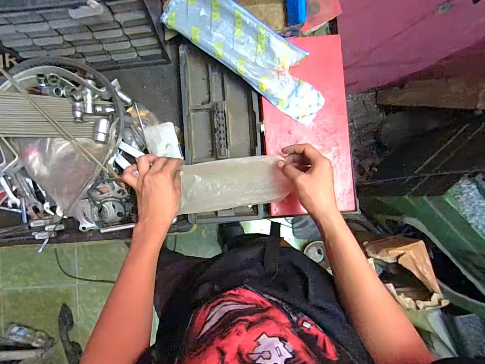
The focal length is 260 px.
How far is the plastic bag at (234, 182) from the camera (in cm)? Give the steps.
Opposite edges: (181, 195), (287, 179)
Actual span ≈ 21.6 cm
Span in pixels = √((287 - 181)² + (195 - 179)²) = 107 px
Distance from the camera = focal length · actual span / span in pixels = 260 · 21.6 / 107 = 52.5 cm
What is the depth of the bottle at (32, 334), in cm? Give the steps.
Opposite edges: (6, 330), (53, 343)
Actual span ≈ 25.0 cm
Span in pixels = √((53 - 6)² + (343 - 330)²) = 49 px
Distance from the camera = focal length · actual span / span in pixels = 260 · 25.0 / 49 = 132.7 cm
